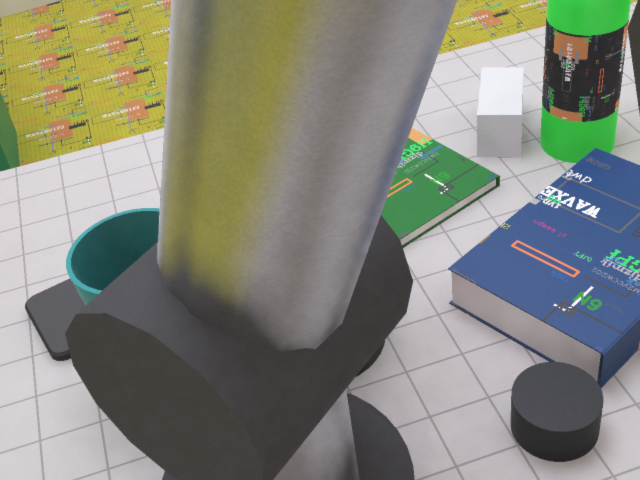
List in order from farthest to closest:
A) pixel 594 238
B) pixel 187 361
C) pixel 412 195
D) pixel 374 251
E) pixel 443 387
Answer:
pixel 412 195, pixel 594 238, pixel 443 387, pixel 374 251, pixel 187 361

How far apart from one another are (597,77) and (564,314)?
0.213 meters

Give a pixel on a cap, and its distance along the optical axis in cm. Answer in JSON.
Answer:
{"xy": [556, 411], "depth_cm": 51.2}

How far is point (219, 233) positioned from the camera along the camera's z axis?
0.993 ft

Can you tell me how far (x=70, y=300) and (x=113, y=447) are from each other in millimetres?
141

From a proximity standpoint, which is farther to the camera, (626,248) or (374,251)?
(626,248)

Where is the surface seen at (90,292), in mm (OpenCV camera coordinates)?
(-130, 30, 510)

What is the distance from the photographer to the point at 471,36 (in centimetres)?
278.6

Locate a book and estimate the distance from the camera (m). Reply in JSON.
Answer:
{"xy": [564, 269], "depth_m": 0.592}

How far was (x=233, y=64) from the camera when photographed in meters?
0.246

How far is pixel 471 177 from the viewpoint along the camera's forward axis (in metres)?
0.715

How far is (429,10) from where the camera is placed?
23.7 cm

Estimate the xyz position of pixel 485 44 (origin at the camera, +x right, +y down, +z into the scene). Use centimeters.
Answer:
(16.4, -19.4, 89.3)

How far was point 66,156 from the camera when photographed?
0.827 meters

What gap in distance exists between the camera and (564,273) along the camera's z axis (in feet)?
1.932

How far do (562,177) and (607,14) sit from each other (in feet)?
0.395

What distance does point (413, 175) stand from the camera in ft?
2.382

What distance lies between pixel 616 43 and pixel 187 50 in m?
0.489

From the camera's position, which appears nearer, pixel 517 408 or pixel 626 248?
pixel 517 408
